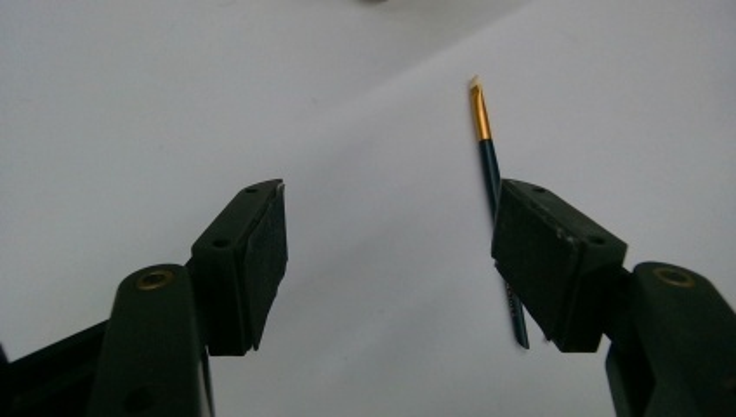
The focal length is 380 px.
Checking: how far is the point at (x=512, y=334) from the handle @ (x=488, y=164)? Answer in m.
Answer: 0.089
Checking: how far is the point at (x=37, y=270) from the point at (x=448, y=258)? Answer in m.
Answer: 0.203
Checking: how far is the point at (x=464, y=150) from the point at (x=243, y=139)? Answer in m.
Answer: 0.123
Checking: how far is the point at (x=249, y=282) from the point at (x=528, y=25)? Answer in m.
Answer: 0.247
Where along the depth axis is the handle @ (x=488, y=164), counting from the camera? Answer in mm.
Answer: 205
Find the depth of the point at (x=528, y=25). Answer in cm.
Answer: 24.0
